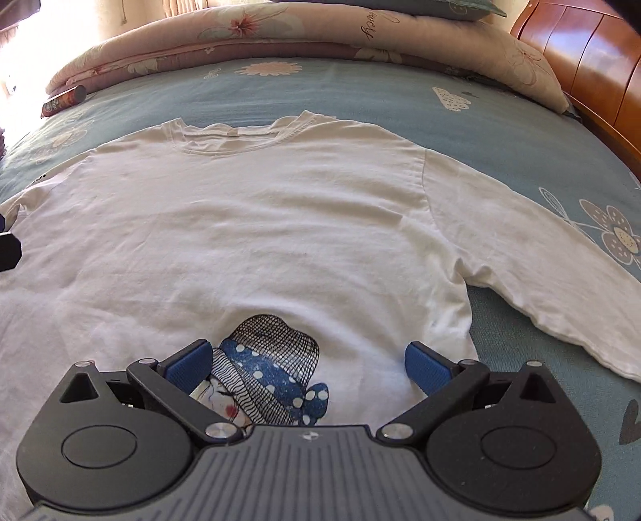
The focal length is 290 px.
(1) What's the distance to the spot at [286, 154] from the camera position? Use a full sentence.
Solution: The spot at [286, 154] sits 27.5 centimetres from the camera.
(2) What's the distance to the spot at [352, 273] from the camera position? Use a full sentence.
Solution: The spot at [352, 273] sits 17.7 centimetres from the camera.
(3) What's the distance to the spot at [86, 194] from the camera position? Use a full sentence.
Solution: The spot at [86, 194] sits 25.4 centimetres from the camera.
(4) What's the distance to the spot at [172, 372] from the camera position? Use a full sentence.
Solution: The spot at [172, 372] sits 9.4 centimetres from the camera.
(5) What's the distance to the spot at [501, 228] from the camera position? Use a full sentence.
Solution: The spot at [501, 228] sits 20.3 centimetres from the camera.
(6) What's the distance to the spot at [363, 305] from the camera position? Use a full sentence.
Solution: The spot at [363, 305] sits 16.2 centimetres from the camera.
